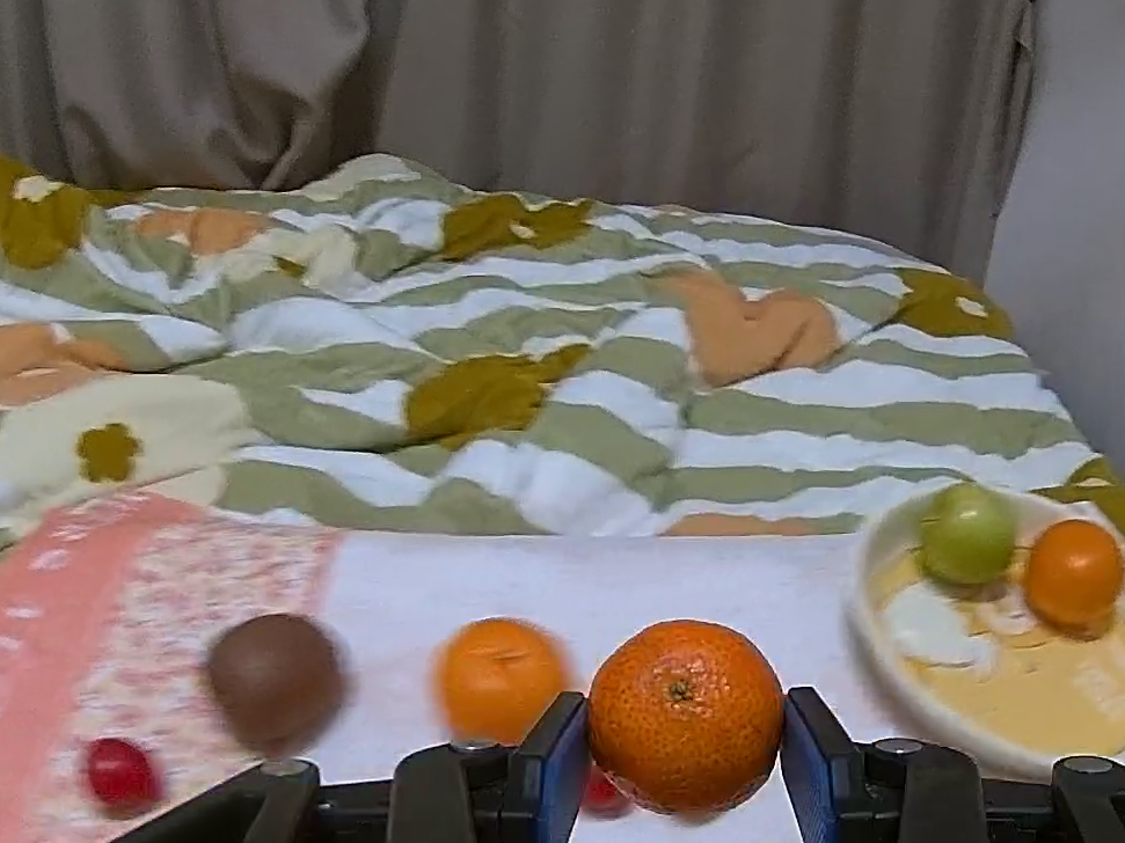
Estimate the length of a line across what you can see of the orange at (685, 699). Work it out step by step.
Actual span ~ 3.2 cm
Edge pixels: (685, 621), (685, 813)
Span in pixels = 813 - 621 = 192 px
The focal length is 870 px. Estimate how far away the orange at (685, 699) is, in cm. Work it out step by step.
Depth = focal length * actual span / span in pixels = 870 * 3.2 / 192 = 14.5 cm
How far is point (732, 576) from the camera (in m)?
0.45
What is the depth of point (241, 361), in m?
0.85
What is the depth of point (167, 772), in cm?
30.3
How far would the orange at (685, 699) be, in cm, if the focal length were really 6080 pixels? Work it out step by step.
Depth = focal length * actual span / span in pixels = 6080 * 3.2 / 192 = 101.3 cm
